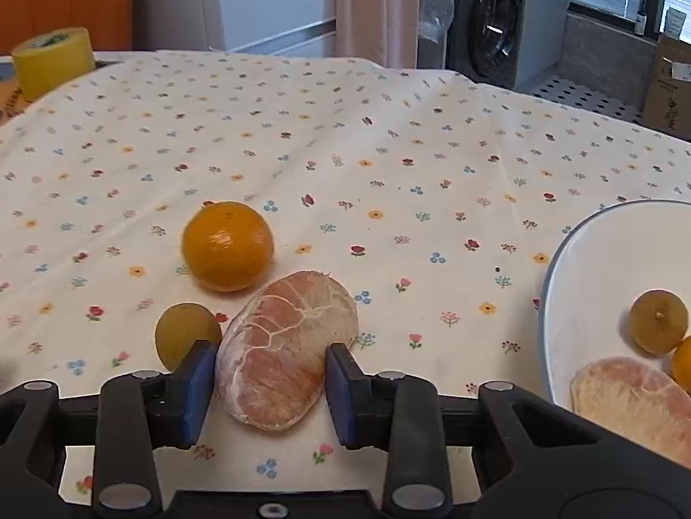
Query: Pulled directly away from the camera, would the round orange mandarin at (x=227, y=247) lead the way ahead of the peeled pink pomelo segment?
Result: Yes
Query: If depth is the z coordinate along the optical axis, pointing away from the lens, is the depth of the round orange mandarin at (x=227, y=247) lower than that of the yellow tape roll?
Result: Yes
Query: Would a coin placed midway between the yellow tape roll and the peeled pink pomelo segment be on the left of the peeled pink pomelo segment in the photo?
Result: Yes
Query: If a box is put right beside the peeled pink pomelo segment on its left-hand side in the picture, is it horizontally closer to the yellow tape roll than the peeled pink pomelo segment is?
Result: Yes
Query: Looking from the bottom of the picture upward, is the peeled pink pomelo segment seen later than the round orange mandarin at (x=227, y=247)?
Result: No
